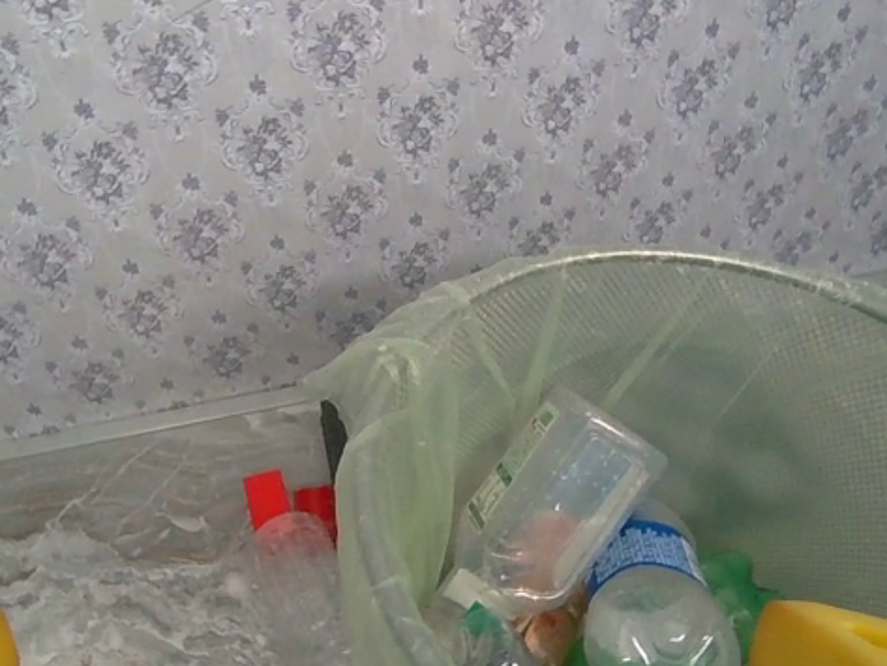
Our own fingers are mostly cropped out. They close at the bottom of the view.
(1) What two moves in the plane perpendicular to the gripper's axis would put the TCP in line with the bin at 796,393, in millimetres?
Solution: Right by 202 mm / down by 90 mm
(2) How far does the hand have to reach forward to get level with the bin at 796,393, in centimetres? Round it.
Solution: Roughly 25 cm
